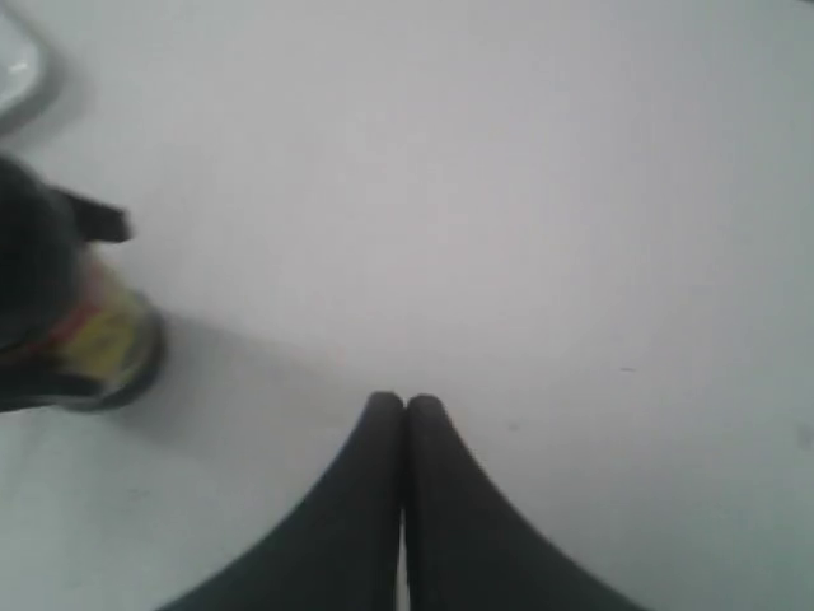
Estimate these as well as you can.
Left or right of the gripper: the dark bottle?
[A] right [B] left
[B] left
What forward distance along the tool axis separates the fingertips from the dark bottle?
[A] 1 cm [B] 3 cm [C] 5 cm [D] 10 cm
[D] 10 cm
